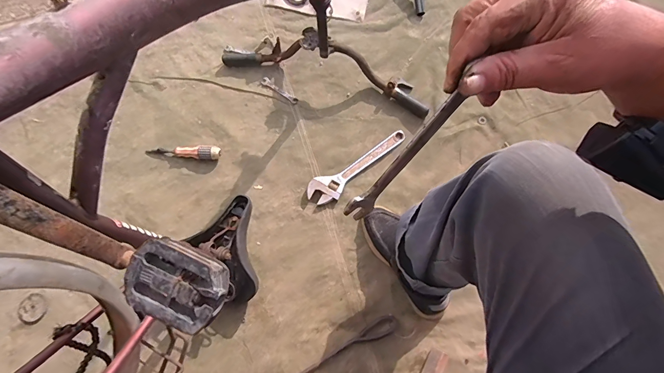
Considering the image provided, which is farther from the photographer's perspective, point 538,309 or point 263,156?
point 263,156

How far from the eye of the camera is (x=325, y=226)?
0.82m

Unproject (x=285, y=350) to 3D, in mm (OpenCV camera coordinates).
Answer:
(-99, 348, 736)

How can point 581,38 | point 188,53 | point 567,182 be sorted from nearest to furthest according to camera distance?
1. point 581,38
2. point 567,182
3. point 188,53

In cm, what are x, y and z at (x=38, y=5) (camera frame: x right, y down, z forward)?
(-85.1, -52.3, 100.7)

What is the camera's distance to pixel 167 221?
819mm

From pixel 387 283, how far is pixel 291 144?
0.41 meters

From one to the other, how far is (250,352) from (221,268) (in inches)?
19.48

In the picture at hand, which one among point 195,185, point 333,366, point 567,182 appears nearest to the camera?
point 567,182

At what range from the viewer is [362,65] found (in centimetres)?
88.4

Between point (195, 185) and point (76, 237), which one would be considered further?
point (195, 185)

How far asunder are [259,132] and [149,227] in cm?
34.4

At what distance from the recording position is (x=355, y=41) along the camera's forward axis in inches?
38.74

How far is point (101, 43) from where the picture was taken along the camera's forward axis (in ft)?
0.96

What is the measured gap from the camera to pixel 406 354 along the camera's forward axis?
0.73 m

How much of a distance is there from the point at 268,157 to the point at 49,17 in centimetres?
61.4

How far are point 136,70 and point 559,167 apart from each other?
3.290 ft

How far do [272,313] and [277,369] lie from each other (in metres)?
0.11

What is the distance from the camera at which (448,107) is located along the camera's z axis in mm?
253

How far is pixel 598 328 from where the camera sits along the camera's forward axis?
0.31 metres

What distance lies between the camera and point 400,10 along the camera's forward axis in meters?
0.99

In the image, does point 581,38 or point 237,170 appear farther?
point 237,170

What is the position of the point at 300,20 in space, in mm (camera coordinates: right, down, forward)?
(-92, -482, 1011)
